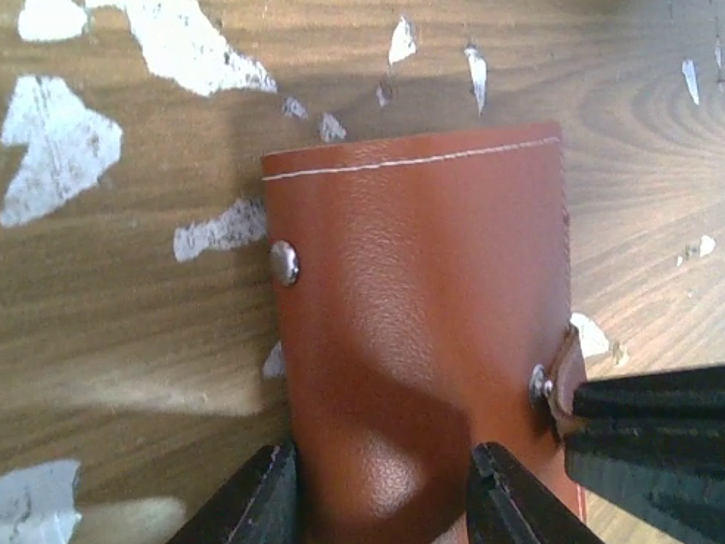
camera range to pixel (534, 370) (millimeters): 117
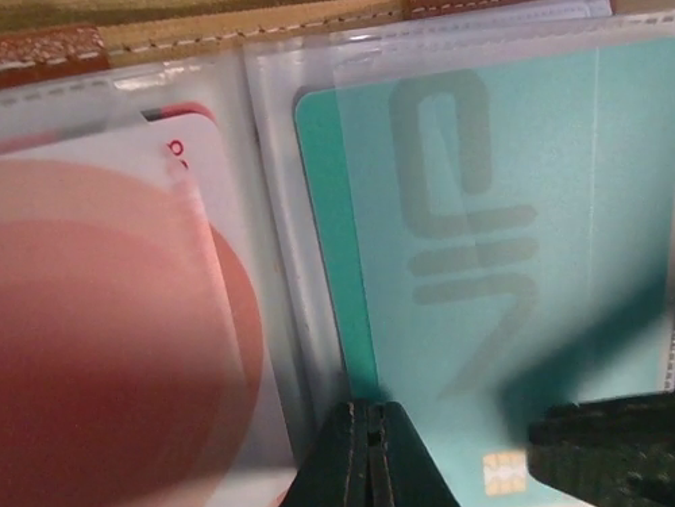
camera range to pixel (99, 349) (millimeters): 65
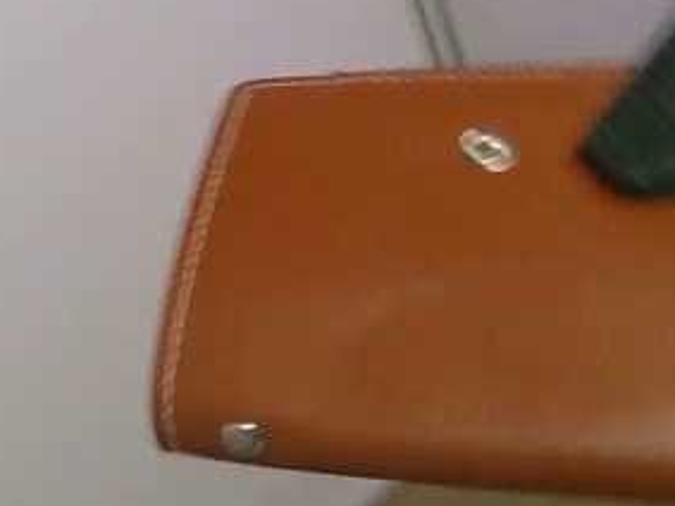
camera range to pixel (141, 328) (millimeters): 716
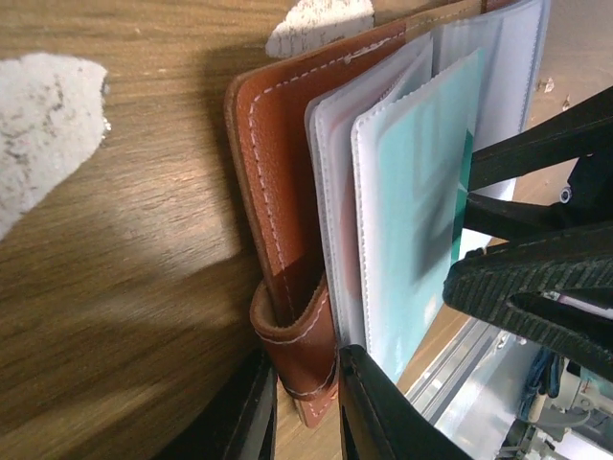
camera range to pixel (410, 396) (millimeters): 204
